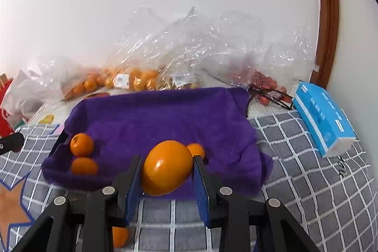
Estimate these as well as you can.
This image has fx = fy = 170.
Query: How wide is the large orange at (167,167) where the fingers would close on it? A rough figure will do.
Result: approximately 4 centimetres
Query: How far does the checked blanket at (298,176) lie from the point of view of this shot? A rough figure will do.
Result: approximately 18 centimetres
Query: If I'm looking through this camera, how far away is the large orange at (167,167)? A rough figure will do.
Result: approximately 10 centimetres
Query: Compute the norm of the vector from the checked blanket at (298,176) to the large orange at (167,167). A rough figure will do.
Result: approximately 22 centimetres
